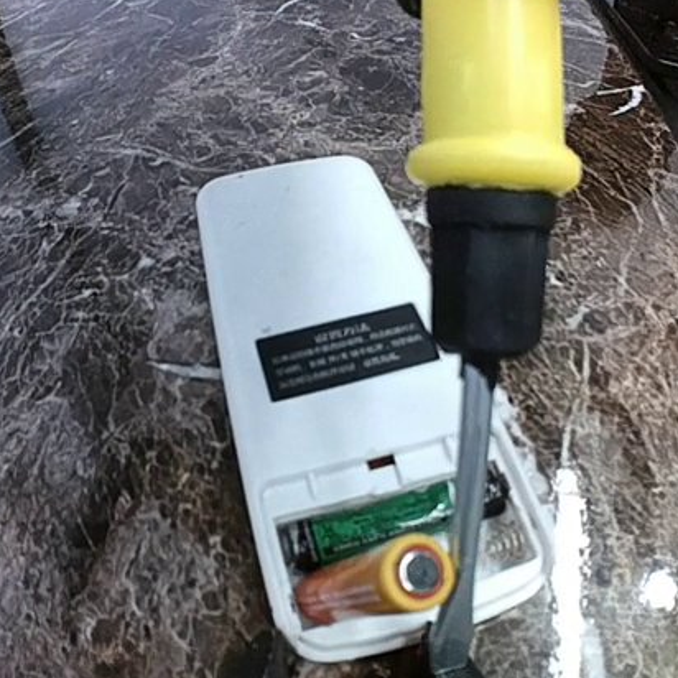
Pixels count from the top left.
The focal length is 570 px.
For a robot that picked up the yellow-handled screwdriver at (487, 102), which way would it carry it to reach the flat white remote control at (308, 269), left or right in the frame?
Left

Depth check: is the flat white remote control at (308, 269) closer to or farther from the camera than the yellow-handled screwdriver at (487, 102) is? Answer closer or farther.
Farther

